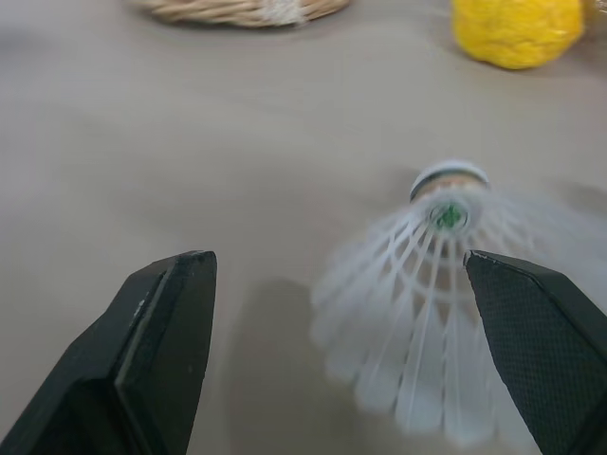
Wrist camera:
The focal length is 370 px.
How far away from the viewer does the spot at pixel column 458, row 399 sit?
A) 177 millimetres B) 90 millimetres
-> B) 90 millimetres
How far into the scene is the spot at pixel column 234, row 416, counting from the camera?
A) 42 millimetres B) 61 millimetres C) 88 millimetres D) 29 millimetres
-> C) 88 millimetres
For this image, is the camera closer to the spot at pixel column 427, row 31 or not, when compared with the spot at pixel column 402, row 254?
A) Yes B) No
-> B) No
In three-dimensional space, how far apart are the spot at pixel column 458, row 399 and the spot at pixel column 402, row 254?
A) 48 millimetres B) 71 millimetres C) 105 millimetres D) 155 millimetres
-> A) 48 millimetres
